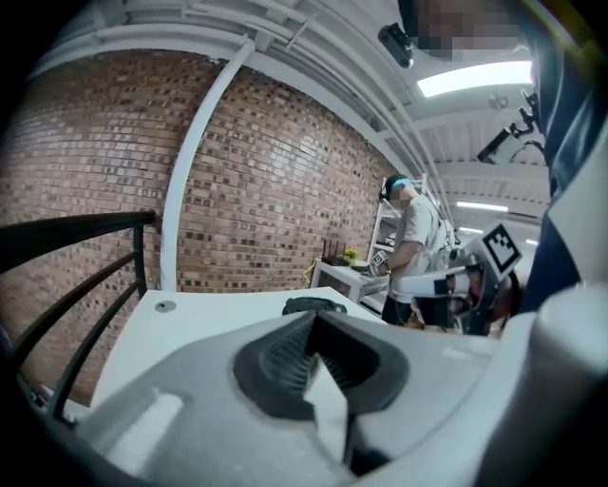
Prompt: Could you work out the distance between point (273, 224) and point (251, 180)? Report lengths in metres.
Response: 0.390 metres

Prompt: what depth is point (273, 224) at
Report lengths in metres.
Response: 1.148 metres

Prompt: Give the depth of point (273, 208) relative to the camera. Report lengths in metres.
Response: 1.125 metres

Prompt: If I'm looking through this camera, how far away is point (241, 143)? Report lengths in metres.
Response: 0.887 metres

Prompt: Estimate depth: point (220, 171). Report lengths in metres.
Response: 0.862 metres

